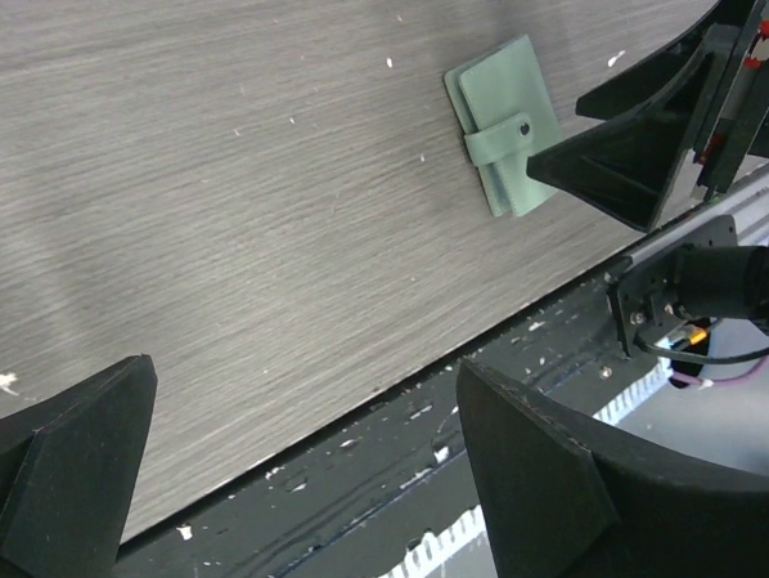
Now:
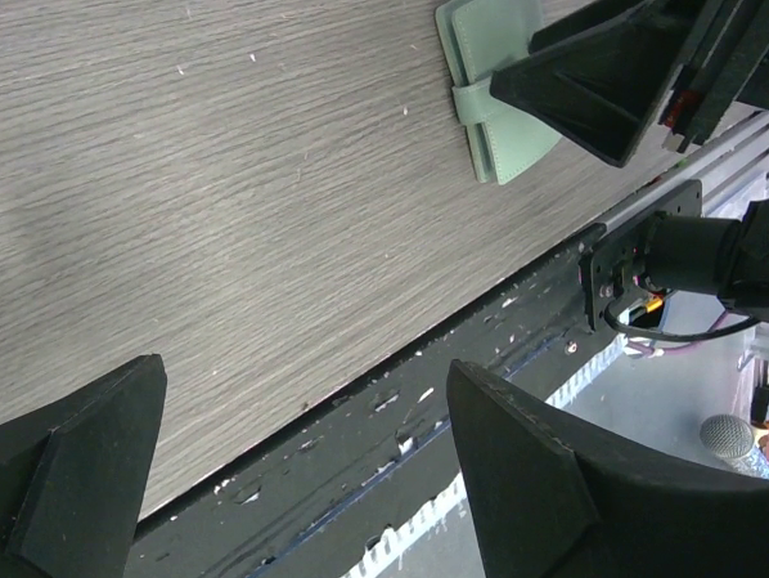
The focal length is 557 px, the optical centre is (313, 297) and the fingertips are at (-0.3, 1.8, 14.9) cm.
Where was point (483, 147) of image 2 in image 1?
[496, 185]
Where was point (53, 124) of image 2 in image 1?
[144, 173]
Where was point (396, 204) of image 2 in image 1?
[419, 235]
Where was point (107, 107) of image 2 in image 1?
[183, 160]
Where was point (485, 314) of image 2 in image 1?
[512, 336]
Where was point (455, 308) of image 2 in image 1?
[482, 329]
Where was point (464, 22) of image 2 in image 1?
[470, 83]
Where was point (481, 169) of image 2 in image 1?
[495, 204]
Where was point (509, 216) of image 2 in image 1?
[529, 247]
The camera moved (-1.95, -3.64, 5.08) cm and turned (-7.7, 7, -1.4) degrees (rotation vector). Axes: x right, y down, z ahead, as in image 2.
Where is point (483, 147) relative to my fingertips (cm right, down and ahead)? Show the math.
Match in image 1: (496, 185)
Lens distortion: small
With the camera's turn undone = (496, 185) rotated by (7.7, -7, 1.4) degrees = (432, 113)
Disparity in x = 432 - 483 = -51 px
Pixels from centre = 432 - 313 = 119 px
Depth = (focal length * move right - pixels from centre * move ahead) / disparity = (557 * (-1.95) - 119 * 5.08) / (-51) = (-1086.15 - 604.52) / (-51) = -1690.67 / (-51) = 33.2 cm
Right of the camera = (x - centre x) * depth / focal length = (483 - 313) * 33.2 / 557 = 10.1 cm
Down from the camera = (y - centre y) * depth / focal length = (147 - 297) * 33.2 / 557 = -8.9 cm
From the fingertips = (right, down, depth) - fingertips = (10.1, -8.9, 33.2) - (-0.3, 1.8, 14.9) = (10.4, -10.7, 18.3) cm
Is that point where the fingertips would close? no
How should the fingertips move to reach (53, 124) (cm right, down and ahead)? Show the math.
Match in image 1: (144, 173)
Lens distortion: small
With the camera's turn undone = (144, 173) rotated by (7.7, -7, 1.4) degrees = (62, 78)
Disparity in y = 78 - 124 = -46 px
Pixels from centre = 78 - 297 = -219 px
Depth = (focal length * move down - pixels from centre * move ahead) / disparity = (557 * (-3.64) - (-219) * 5.08) / (-46) = (-2027.48 - (-1112.52)) / (-46) = -914.96 / (-46) = 19.9 cm
Right of the camera = (x - centre x) * depth / focal length = (53 - 313) * 19.9 / 557 = -9.3 cm
Down from the camera = (y - centre y) * depth / focal length = (124 - 297) * 19.9 / 557 = -6.2 cm
From the fingertips = (right, down, depth) - fingertips = (-9.3, -6.2, 19.9) - (-0.3, 1.8, 14.9) = (-9.0, -8.0, 5.0) cm
Is that point where the fingertips would close? no
